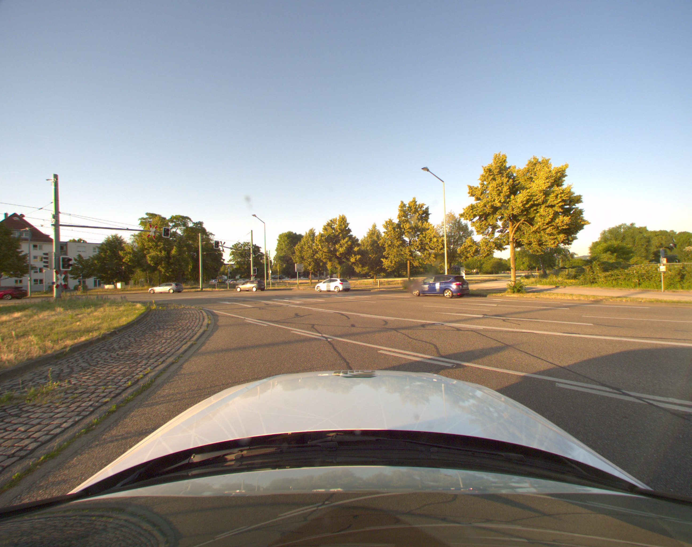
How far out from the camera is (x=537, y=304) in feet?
43.2

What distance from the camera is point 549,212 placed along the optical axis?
15738 mm

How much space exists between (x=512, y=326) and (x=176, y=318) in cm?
1120

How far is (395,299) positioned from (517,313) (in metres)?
7.76

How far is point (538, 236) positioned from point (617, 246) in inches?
2521

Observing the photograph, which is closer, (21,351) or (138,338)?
(21,351)

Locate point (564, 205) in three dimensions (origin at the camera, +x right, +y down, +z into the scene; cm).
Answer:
(1523, -465, 1847)

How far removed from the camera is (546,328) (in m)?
7.17

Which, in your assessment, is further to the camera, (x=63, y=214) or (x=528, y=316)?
(x=63, y=214)

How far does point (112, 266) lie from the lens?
44.8 meters

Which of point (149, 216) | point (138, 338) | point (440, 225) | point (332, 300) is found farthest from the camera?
point (149, 216)

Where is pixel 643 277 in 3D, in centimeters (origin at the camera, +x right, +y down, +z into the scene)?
(2325, 41, 2057)

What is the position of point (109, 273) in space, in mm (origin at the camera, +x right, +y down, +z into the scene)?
(-41436, 233, 44360)

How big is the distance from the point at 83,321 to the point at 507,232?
25.1 meters

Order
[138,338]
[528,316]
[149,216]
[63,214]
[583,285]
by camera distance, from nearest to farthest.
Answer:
[138,338]
[528,316]
[63,214]
[583,285]
[149,216]

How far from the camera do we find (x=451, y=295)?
17.2 metres

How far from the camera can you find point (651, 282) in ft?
66.9

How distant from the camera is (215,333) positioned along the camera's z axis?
23.0 feet

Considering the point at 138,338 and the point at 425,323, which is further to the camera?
the point at 425,323

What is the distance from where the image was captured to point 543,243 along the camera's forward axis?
56.1 feet

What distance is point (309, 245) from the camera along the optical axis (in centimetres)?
4482

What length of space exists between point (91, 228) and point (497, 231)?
30.9 m

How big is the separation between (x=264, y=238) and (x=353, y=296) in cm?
2287
